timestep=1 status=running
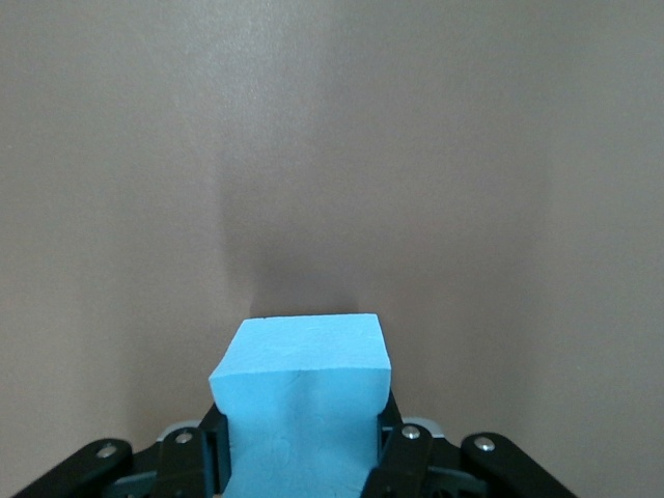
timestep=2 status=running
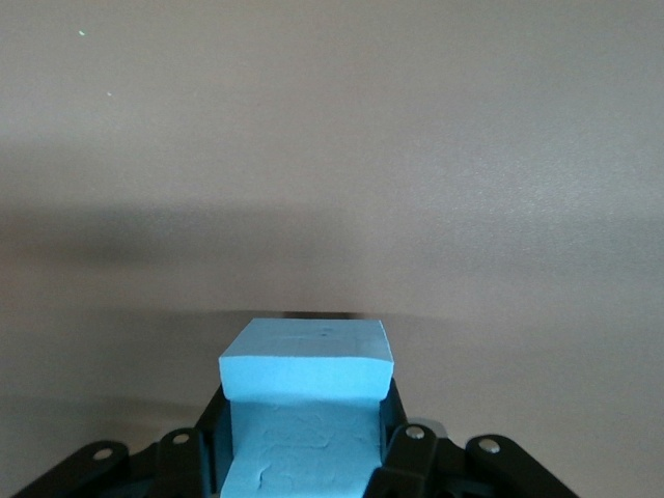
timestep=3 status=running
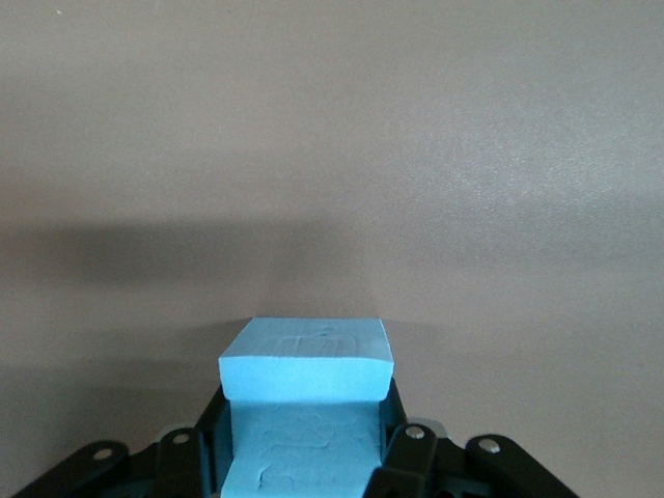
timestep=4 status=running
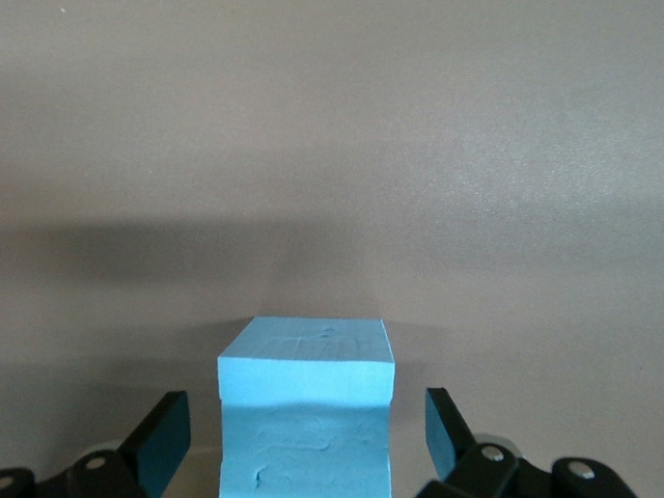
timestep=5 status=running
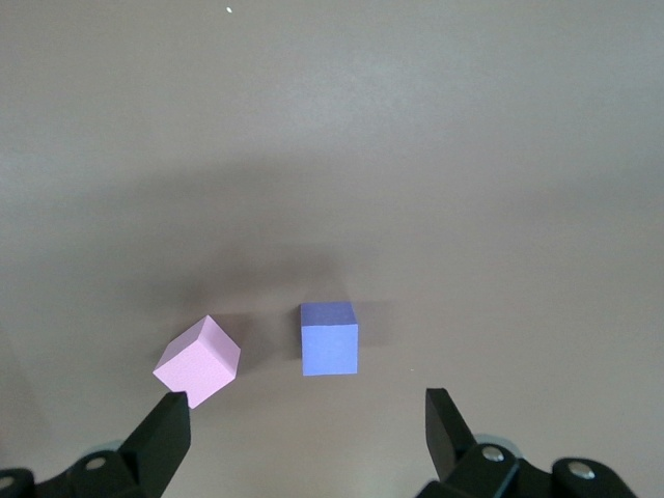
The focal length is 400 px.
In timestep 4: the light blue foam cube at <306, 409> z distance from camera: 14 centimetres
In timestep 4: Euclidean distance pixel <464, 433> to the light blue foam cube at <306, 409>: 5 centimetres
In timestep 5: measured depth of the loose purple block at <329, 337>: 42 centimetres
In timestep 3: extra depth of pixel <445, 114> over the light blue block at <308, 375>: 5 centimetres
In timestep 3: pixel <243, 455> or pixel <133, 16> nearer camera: pixel <243, 455>
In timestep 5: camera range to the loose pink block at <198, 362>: 41 centimetres
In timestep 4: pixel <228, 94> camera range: 18 centimetres
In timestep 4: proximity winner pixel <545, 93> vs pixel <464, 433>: pixel <464, 433>
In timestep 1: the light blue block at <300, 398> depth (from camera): 12 centimetres
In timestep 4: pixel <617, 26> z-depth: 18 centimetres
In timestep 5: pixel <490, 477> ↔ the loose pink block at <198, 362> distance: 37 centimetres
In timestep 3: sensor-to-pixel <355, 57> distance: 18 centimetres
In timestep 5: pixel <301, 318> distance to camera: 44 centimetres
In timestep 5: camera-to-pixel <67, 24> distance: 37 centimetres
